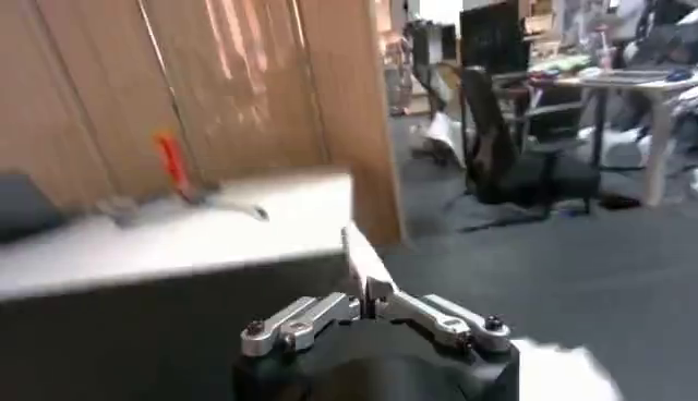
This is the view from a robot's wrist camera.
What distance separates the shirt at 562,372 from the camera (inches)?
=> 13.8in.
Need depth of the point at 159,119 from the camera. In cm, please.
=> 136.9cm.
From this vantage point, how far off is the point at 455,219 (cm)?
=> 258.2cm.
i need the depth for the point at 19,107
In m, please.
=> 1.335m.
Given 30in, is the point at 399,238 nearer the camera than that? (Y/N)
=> N.
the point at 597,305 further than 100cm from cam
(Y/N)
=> N.
